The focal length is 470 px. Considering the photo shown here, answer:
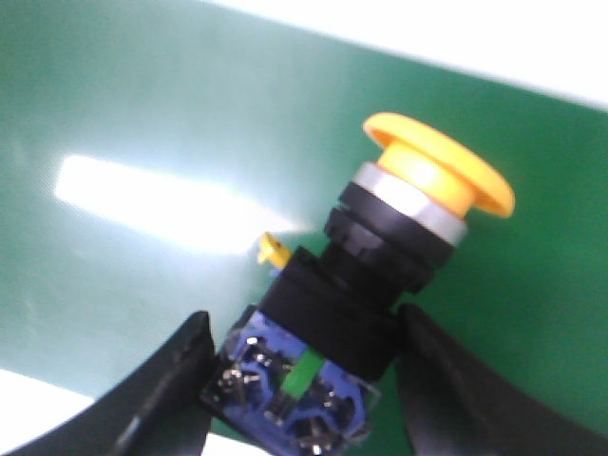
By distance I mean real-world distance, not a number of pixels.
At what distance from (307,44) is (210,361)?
123 millimetres

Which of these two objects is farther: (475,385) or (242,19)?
(242,19)

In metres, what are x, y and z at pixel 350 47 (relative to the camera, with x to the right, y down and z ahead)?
(0.019, -0.064, 0.177)

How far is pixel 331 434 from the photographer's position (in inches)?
4.12

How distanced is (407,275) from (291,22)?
11.9 centimetres

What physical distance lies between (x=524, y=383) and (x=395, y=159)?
0.113 meters

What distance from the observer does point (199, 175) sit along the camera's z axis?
175 mm

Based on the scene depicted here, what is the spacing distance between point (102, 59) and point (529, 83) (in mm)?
163

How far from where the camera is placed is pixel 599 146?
0.574 ft

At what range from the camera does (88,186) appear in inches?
6.90

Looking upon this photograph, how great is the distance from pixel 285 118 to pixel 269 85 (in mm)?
14

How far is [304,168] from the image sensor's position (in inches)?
6.89

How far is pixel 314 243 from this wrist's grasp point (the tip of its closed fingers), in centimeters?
6.1

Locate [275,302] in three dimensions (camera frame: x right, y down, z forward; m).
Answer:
(-0.006, 0.020, 0.107)

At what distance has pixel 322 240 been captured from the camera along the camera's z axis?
173mm

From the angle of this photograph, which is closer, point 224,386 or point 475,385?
point 475,385

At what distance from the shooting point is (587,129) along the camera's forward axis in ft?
0.576

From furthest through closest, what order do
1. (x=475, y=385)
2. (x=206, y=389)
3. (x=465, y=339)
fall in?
1. (x=465, y=339)
2. (x=206, y=389)
3. (x=475, y=385)

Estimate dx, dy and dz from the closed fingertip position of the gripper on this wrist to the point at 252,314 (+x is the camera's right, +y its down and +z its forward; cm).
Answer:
(-1.5, -0.9, -0.6)

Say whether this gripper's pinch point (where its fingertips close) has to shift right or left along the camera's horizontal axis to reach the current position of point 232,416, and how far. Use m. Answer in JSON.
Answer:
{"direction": "left", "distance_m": 0.018}

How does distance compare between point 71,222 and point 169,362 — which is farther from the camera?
point 71,222

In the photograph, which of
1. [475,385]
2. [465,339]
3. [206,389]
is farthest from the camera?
[465,339]

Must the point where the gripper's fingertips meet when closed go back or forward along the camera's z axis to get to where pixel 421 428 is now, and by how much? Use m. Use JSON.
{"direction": "back", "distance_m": 0.020}

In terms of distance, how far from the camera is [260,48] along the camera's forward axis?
0.581 ft

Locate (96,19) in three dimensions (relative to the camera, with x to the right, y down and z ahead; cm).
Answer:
(-7.7, -7.4, 17.7)

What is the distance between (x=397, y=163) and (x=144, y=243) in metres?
0.105

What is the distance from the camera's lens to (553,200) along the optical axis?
174 millimetres
